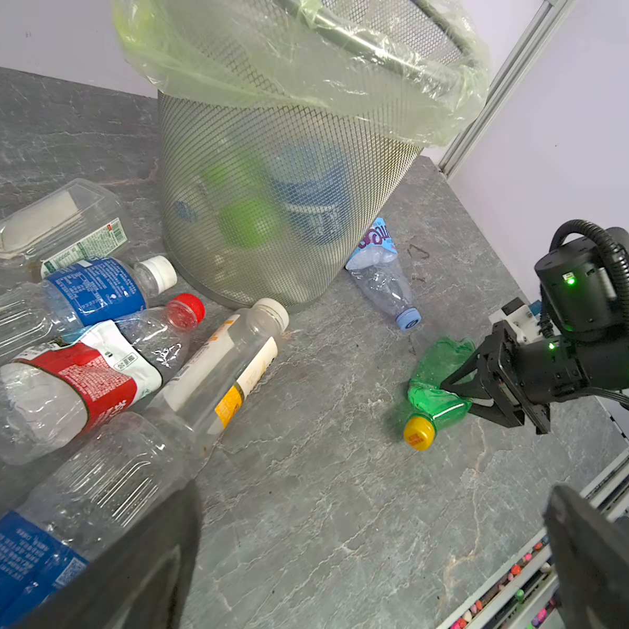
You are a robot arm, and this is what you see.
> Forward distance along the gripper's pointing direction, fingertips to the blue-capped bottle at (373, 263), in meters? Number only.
0.406
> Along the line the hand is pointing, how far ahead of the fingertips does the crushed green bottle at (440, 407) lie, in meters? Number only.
0.241
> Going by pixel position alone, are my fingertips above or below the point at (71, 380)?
below
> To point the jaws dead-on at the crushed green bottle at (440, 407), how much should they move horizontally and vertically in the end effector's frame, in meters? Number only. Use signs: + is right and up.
0.087, -0.177
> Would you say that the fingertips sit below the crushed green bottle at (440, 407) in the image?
yes
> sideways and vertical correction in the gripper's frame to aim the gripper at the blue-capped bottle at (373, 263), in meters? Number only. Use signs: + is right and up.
0.019, -0.079
